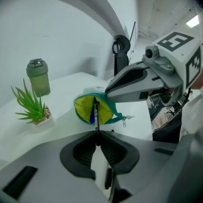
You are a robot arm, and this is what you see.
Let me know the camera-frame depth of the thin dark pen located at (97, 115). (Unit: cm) 13.0 centimeters
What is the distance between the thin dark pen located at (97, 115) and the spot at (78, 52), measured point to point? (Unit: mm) 646 millimeters
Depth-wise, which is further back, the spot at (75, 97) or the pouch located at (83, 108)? the spot at (75, 97)
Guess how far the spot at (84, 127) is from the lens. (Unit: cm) 17.2 centimeters
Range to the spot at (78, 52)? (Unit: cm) 48.3 centimeters
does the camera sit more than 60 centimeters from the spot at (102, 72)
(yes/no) yes
